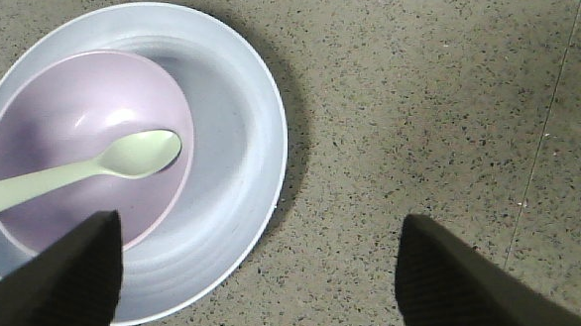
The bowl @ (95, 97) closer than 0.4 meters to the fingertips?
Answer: yep
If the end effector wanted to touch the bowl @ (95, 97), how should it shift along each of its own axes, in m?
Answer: left by 0.119 meters, then down by 0.038 meters, then forward by 0.233 meters
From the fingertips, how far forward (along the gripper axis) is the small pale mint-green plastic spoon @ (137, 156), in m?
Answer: 0.201 meters
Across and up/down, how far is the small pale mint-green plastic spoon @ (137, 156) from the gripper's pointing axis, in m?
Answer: left by 0.085 meters, then down by 0.069 meters
